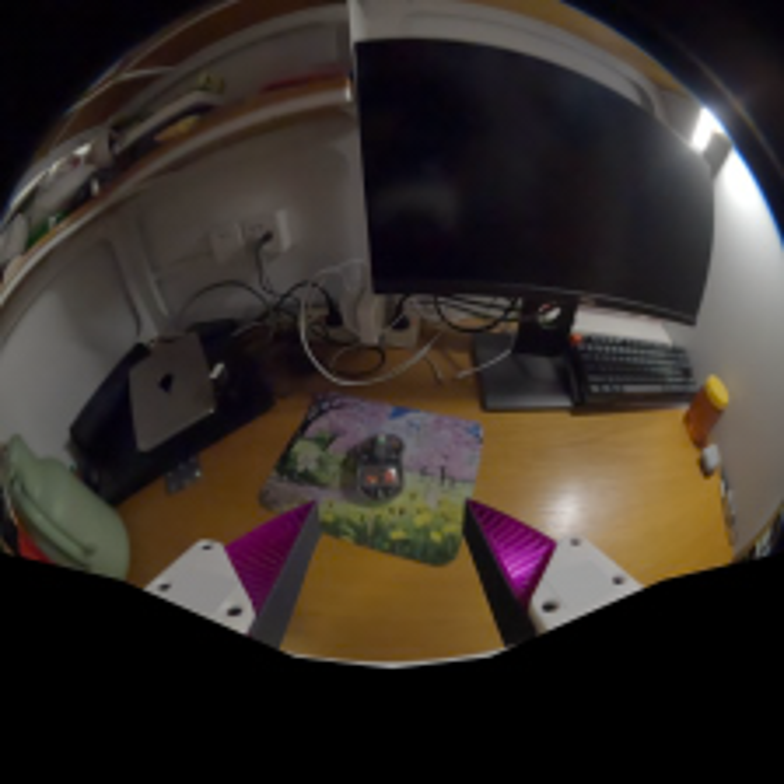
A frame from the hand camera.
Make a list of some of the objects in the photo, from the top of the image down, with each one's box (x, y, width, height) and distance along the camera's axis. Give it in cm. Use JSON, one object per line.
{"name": "white wall socket", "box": [242, 210, 52, 46], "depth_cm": 49.5}
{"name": "small white object", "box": [210, 224, 32, 42], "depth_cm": 50.9}
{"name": "black keyboard", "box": [570, 336, 126, 74], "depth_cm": 41.6}
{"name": "colorful floral mouse pad", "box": [259, 392, 224, 172], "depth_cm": 34.1}
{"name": "black computer mouse", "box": [357, 434, 49, 66], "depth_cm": 36.6}
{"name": "small white object", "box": [528, 536, 112, 98], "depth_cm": 6.9}
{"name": "small white object", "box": [144, 539, 112, 95], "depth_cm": 7.0}

